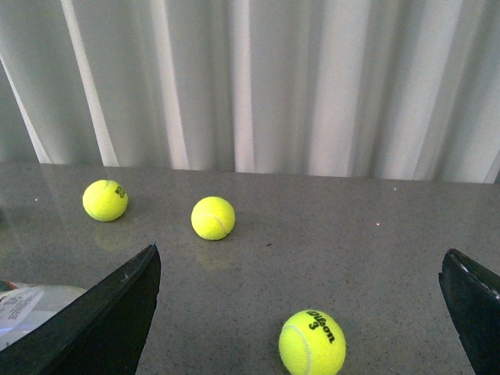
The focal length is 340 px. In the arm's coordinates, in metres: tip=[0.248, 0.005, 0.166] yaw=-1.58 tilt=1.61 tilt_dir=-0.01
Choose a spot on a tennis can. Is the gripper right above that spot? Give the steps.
Tennis can: pixel (27, 307)
Spot straight below the gripper: below the picture
Gap right in the picture ≈ -0.246 m
Gap up in the picture ≈ 0.150 m
Picture right, in the arm's axes = (cos(yaw), sin(yaw)) = (cos(-1.58), sin(-1.58)) = (-0.009, -1.000)
Picture up, in the arm's axes = (-sin(yaw), cos(yaw)) = (1.000, -0.009)
Move = gap right · picture right + gap up · picture up = -0.246 · (-0.009, -1.000) + 0.150 · (1.000, -0.009) = (0.152, 0.245) m
Goal = tip + move = (0.248, 0.005) + (0.152, 0.245) = (0.400, 0.250) m
Distance to move = √(0.152² + 0.245²) = 0.288 m
Lined up (within 0.02 m)? 0.288 ≥ 0.02, so no
